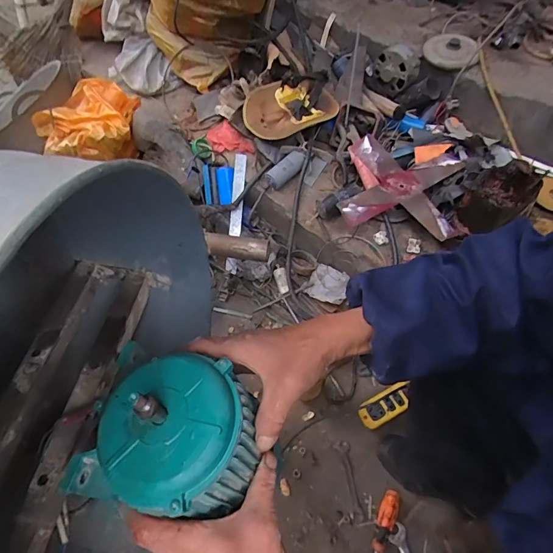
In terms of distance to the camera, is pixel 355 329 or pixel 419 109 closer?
pixel 355 329

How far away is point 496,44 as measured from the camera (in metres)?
1.023

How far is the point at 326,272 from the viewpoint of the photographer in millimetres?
1045

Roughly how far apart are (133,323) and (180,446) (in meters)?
0.189

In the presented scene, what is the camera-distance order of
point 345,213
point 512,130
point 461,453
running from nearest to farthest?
point 461,453
point 345,213
point 512,130

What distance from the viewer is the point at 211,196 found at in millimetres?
1176

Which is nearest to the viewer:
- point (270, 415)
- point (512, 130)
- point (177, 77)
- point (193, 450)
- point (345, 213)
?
point (193, 450)

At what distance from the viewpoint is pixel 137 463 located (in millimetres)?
305

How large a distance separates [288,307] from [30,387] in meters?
0.692

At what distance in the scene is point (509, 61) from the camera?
3.341 feet

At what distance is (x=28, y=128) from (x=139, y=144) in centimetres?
32.4

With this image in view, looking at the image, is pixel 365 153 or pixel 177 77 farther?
pixel 177 77

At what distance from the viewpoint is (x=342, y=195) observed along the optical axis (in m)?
0.968

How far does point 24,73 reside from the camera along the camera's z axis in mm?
1559

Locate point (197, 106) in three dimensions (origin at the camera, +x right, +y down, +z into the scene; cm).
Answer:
(-25.0, -53.5, 128.2)

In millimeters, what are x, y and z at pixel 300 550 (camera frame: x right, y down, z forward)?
(45, 518, 771)

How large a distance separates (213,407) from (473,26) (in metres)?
1.238

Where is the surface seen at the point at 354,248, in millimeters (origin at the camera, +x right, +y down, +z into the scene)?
(186, -68, 976)

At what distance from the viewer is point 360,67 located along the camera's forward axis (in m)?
1.240

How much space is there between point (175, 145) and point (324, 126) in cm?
42.7

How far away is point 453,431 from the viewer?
65.8 cm

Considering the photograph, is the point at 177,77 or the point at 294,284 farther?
the point at 177,77

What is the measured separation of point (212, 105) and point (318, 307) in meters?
0.701
